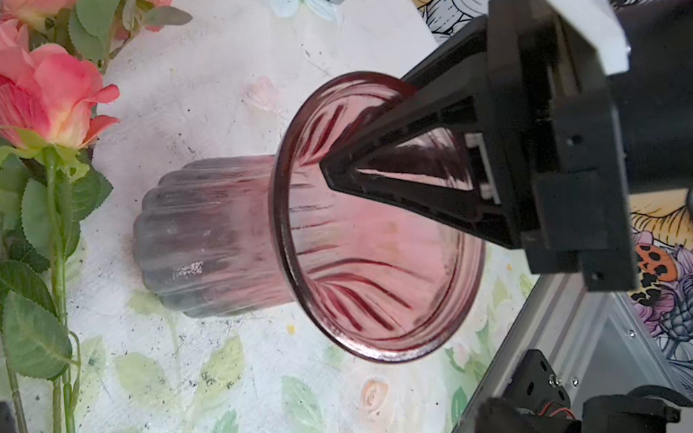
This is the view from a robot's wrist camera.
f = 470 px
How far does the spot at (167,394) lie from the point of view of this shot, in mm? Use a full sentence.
The spot at (167,394) has a depth from the camera of 319 mm.
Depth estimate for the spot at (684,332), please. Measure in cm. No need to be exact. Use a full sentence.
Seen from the camera, the spot at (684,332) lies at a depth of 72 cm.
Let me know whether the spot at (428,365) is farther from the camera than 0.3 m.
yep
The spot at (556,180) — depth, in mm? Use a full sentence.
From where the picture was taken, the spot at (556,180) is about 148 mm away.
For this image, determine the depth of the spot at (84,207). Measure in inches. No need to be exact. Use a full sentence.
From the lens, the spot at (84,207) is about 11 in away.
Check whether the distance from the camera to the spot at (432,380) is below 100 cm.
yep
